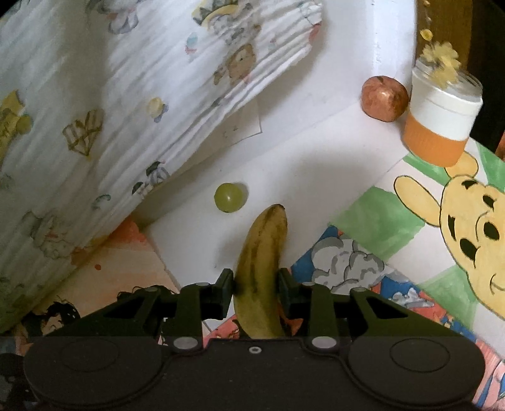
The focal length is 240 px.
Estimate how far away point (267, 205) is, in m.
0.209
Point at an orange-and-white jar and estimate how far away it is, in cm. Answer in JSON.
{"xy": [442, 123], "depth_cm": 15.9}
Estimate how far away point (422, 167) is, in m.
0.203
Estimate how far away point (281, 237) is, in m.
0.152
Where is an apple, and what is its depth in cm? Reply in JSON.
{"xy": [384, 98], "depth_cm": 22.5}
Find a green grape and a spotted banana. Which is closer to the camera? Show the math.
Green grape: pixel (229, 197), depth: about 20.3 cm
Spotted banana: pixel (260, 268), depth: about 13.2 cm
Comparison: 13.2 < 20.3
Answer: spotted banana
